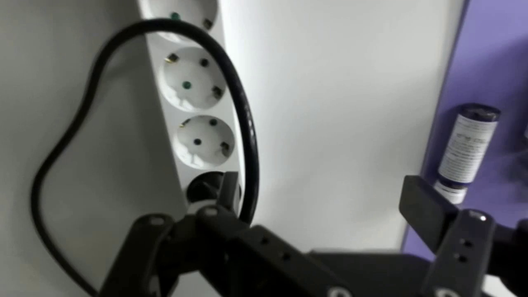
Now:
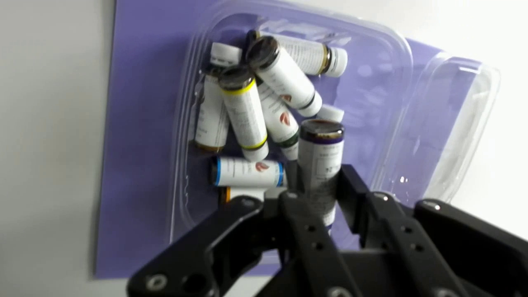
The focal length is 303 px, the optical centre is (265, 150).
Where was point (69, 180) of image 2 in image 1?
[390, 187]
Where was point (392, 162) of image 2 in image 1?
out of view
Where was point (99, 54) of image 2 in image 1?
[434, 71]
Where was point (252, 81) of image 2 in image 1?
out of view
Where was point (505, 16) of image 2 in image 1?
out of view
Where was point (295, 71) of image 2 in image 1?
out of view
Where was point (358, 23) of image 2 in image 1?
out of view
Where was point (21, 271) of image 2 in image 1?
hidden
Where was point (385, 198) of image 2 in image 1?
on the gripper
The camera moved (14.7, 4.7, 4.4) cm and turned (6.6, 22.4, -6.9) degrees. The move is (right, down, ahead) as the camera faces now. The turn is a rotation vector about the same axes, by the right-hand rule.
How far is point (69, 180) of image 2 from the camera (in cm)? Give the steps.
In image 1: (390, 187)
Lens distortion: small
Without the rotation = (390, 187) rotated by (-6.6, -22.4, 6.9) degrees = (260, 226)
Parallax in x = 260 - 69 = 191 px
Pixels from centre = 260 - 265 = -5 px
Depth = (focal length * move right - pixels from centre * move ahead) / parallax = (303 * 14.7 - (-5) * 4.4) / 191 = (4454.1 - (-22)) / 191 = 4476.1 / 191 = 23.4 cm
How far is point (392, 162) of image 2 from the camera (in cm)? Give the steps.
In image 1: out of view, so can't triangulate
Estimated depth ≈ 31.7 cm
